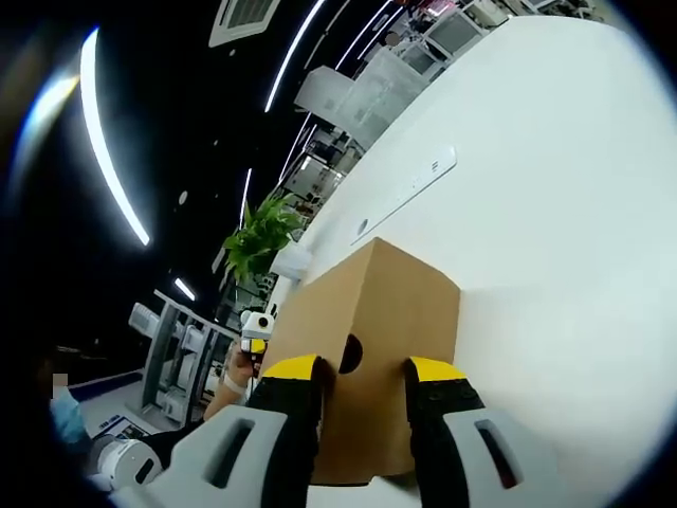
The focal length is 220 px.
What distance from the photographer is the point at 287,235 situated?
2.458ft

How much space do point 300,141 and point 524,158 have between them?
558.9 centimetres

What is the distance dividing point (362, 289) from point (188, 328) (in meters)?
2.725

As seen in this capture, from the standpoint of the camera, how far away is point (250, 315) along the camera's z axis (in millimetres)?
449

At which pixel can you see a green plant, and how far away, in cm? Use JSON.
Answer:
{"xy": [258, 233], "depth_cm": 71.8}

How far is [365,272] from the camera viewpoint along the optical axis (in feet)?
0.417

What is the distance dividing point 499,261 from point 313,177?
5.291 meters

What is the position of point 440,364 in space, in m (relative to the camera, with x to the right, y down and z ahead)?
(0.043, 0.053, 0.095)

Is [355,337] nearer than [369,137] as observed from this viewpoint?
Yes

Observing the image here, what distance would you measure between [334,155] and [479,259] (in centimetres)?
534.0

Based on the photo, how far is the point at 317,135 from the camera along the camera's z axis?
15.586 ft

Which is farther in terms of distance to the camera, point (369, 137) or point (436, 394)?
point (369, 137)

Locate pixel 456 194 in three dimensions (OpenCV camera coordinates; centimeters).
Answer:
(12.1, -7.5, 23.7)

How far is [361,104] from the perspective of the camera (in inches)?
32.52

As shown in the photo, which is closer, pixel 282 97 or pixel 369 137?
pixel 369 137

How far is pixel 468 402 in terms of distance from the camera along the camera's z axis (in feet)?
0.206

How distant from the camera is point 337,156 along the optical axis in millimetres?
4883

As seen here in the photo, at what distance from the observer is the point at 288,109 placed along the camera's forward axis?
13.839ft
